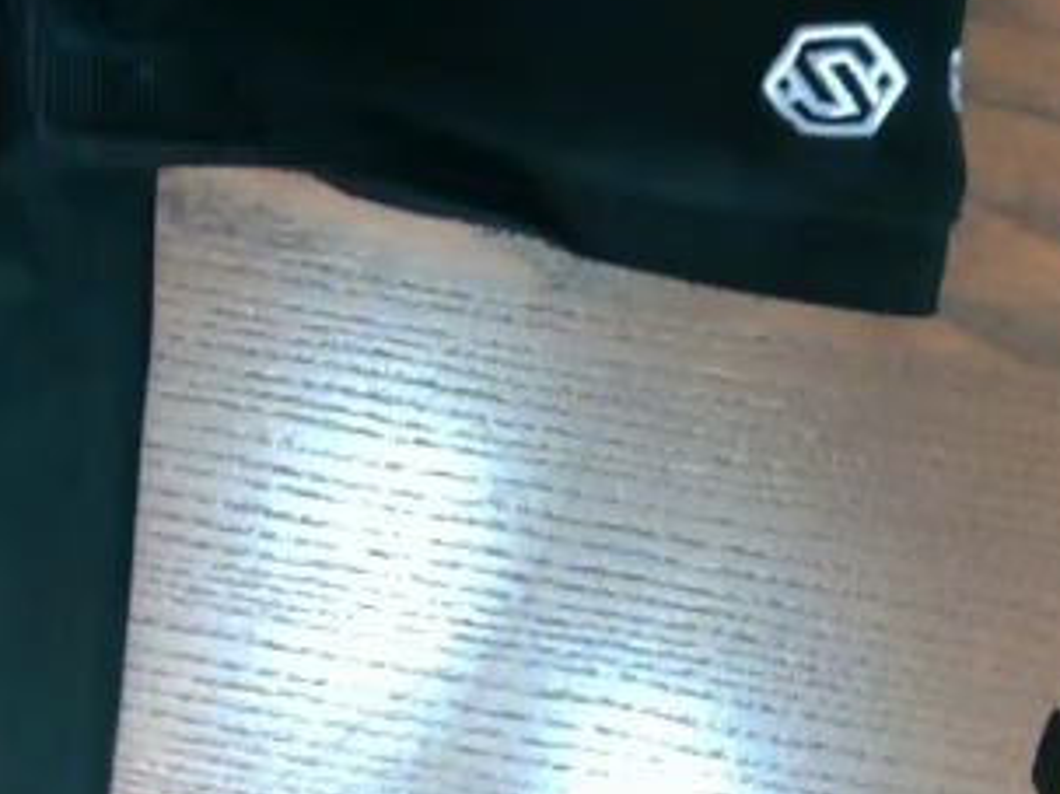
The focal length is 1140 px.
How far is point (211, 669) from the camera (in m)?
0.20
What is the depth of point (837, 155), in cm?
16.5
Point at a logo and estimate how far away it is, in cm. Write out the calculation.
Position in the image: (834, 85)
Edges: (785, 46), (887, 114)
Span in the image = sqrt((887 - 785)**2 + (114 - 46)**2) = 123 px
Physical span ~ 1.8 cm
Distance from the camera = focal length * physical span / span in the image = 1140 * 1.8 / 123 = 16.7 cm
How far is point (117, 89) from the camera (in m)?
0.16
